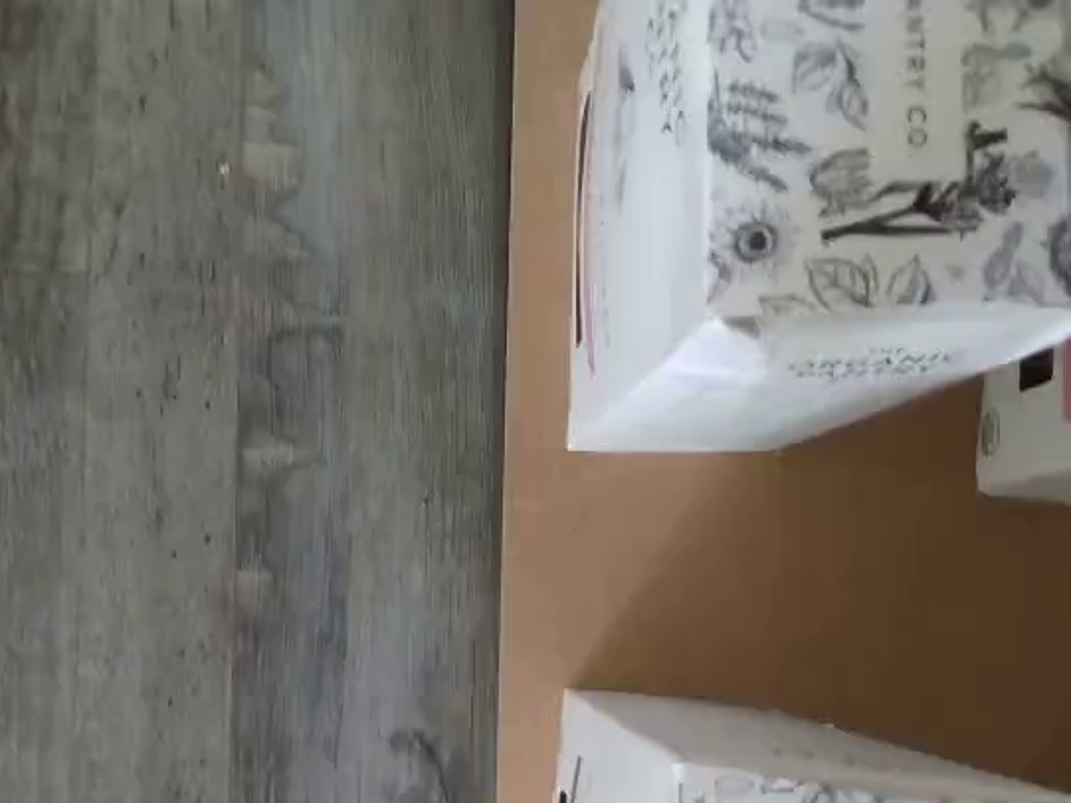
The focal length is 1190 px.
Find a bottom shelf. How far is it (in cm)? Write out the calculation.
Pixel: (695, 574)
Opposite edges: (505, 474), (972, 480)
Span in pixels = √((972 - 505)² + (480 - 474)²) = 467 px
True span ≈ 14.2 cm
Depth = focal length × true span / span in pixels = 1190 × 14.2 / 467 = 36.2 cm
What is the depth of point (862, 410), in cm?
26.9
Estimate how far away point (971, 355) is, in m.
0.201
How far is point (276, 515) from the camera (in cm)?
43.2
